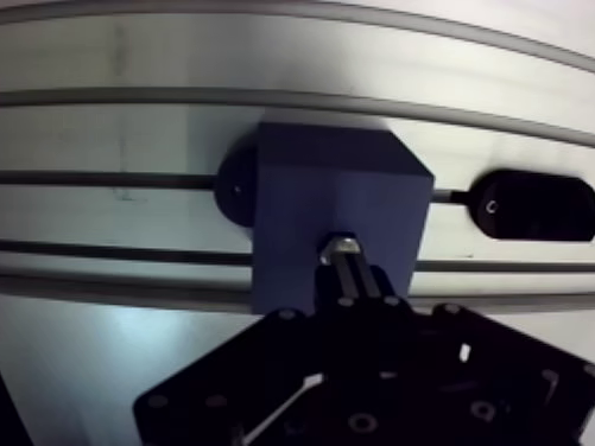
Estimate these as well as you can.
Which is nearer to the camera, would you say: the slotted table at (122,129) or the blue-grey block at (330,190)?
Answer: The blue-grey block
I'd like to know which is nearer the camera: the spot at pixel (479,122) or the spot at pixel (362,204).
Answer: The spot at pixel (362,204)
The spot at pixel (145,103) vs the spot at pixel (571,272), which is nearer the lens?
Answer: The spot at pixel (145,103)
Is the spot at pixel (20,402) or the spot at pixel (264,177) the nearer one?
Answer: The spot at pixel (264,177)
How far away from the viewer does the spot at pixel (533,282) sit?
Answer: 308 mm
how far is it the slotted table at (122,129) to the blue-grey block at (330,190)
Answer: 126 mm
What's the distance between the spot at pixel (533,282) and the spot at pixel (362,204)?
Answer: 199 mm
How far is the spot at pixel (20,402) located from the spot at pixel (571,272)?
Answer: 464 mm
